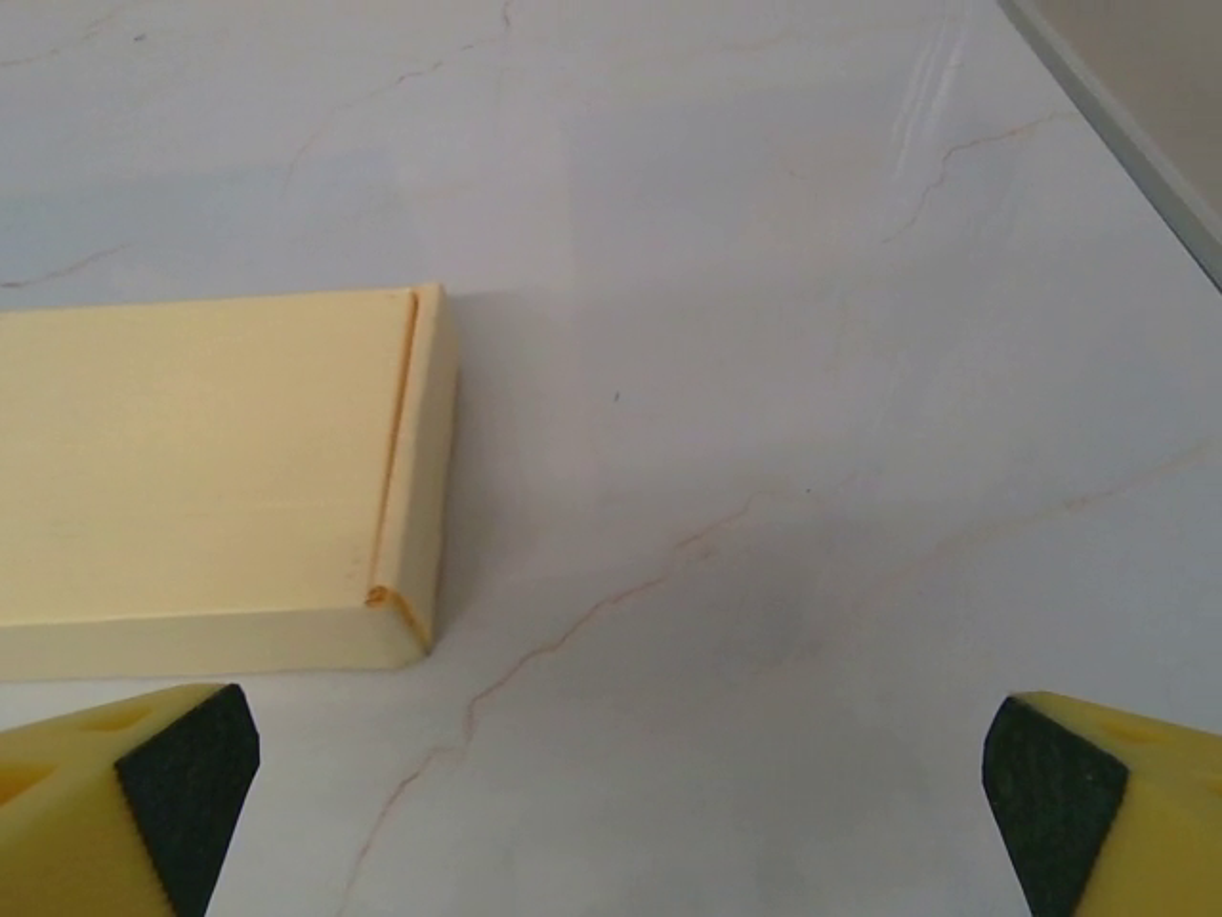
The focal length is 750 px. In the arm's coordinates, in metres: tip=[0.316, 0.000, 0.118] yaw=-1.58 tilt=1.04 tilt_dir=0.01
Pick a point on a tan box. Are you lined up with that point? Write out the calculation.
Tan box: at (193, 480)
Where the gripper would land if it went straight down: (628, 830)
Gap right in the image ≈ -0.111 m
Gap up in the image ≈ 0.076 m
Image right, in the arm's axes = (cos(yaw), sin(yaw)) = (cos(-1.58), sin(-1.58)) = (-0.009, -1.000)
Image up, in the arm's axes = (-sin(yaw), cos(yaw)) = (1.000, -0.009)
Move = gap right × image right + gap up × image up = -0.111 × (-0.009, -1.000) + 0.076 × (1.000, -0.009) = (0.077, 0.110) m
New position = tip + move = (0.316, 0.000) + (0.077, 0.110) = (0.393, 0.110) m
Length of the move = √(0.077² + 0.110²) = 0.134 m
Lined up (within 0.02 m)? 0.134 ≥ 0.02, so no
